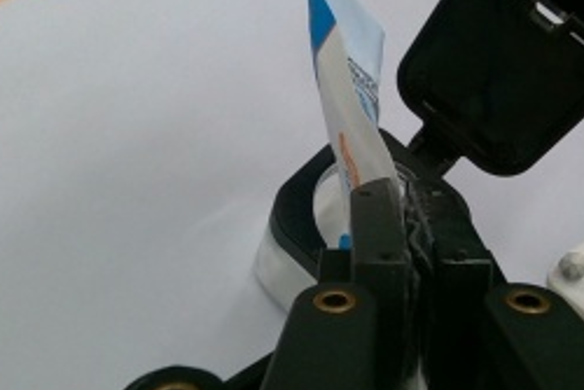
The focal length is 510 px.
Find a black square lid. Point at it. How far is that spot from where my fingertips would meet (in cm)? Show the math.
Where the fingertips would meet: at (393, 224), depth ≈ 11.2 cm
Black square lid: at (508, 68), depth ≈ 20.3 cm
Forward = object depth - fingertip depth = 20.3 - 11.2 = 9.1 cm
Right of the fingertips ≈ 5.4 cm
Down from the fingertips ≈ -6.1 cm
Total distance = sqrt(forward^2 + right^2 + down^2) = sqrt(9.1^2 + 5.4^2 + (-6.1)^2) = 12.2 cm
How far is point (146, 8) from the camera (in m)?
0.331
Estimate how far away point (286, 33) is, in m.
0.354
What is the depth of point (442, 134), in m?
0.233
